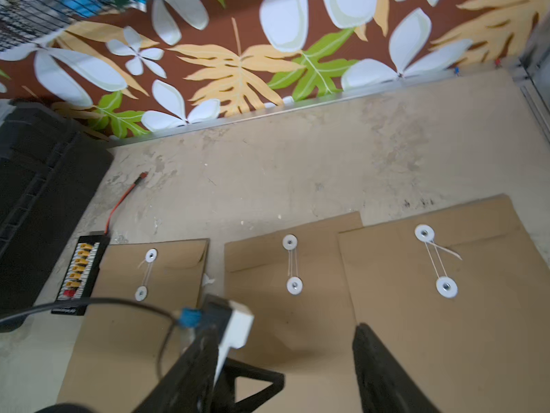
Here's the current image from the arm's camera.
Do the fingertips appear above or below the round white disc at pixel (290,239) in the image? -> Below.
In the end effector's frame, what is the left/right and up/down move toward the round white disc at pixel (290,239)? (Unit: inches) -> Right: 0.4 inches; down: 5.2 inches.
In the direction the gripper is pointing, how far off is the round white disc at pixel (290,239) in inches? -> 10.2 inches.
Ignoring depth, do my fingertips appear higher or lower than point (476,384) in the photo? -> Higher.
